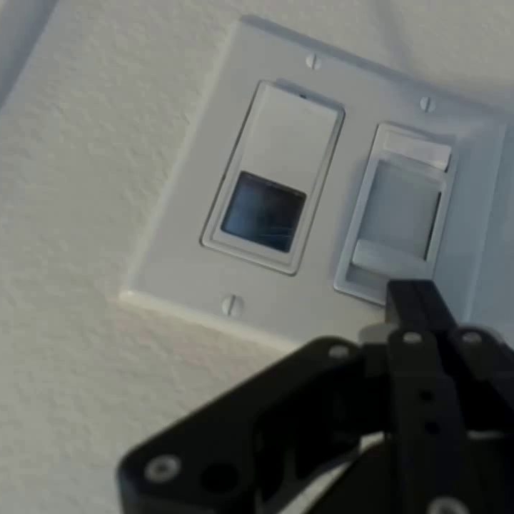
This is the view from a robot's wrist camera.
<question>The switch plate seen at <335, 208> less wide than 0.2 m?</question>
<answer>yep</answer>
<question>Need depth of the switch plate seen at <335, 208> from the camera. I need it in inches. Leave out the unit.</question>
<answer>7.3</answer>
